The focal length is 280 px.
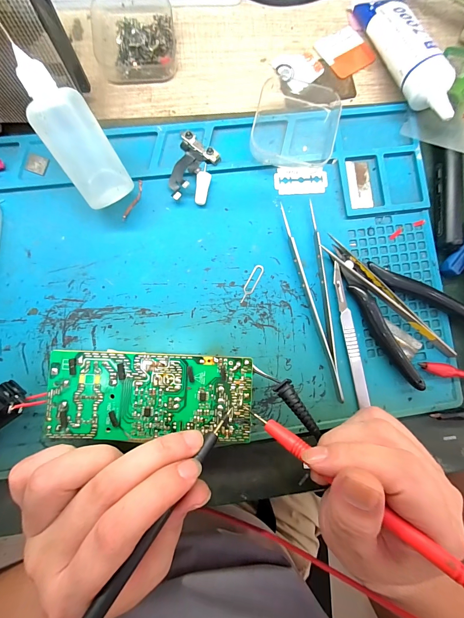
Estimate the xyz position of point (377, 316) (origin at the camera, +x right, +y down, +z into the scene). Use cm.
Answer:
(10.9, 0.6, 20.9)

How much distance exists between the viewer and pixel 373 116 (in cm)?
23.0

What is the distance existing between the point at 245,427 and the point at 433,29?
36.9 centimetres

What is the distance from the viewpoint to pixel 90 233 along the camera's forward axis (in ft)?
0.698

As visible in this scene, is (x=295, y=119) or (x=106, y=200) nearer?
(x=106, y=200)

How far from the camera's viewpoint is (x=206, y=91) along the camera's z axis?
231mm

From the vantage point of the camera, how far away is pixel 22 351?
20.5 cm

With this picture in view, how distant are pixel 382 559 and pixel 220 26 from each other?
0.385m

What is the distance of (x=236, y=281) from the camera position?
21.7 centimetres

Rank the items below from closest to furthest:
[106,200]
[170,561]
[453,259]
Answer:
1. [170,561]
2. [106,200]
3. [453,259]

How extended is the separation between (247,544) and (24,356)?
30.1cm

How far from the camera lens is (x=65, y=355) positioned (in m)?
0.184

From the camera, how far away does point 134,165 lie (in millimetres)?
213

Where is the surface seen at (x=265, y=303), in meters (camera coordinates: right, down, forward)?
(0.026, -0.005, 0.218)

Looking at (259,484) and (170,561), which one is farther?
(259,484)

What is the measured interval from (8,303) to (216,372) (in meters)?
0.161

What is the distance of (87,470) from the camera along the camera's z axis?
14.1 cm

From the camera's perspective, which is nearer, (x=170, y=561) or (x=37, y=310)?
(x=170, y=561)

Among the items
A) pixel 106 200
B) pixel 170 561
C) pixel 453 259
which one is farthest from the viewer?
pixel 453 259

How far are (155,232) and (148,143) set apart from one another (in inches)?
2.74

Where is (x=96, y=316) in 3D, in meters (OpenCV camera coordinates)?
(-0.101, 0.006, 0.210)

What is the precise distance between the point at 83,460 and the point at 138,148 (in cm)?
21.4

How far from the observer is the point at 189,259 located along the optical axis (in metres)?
0.217
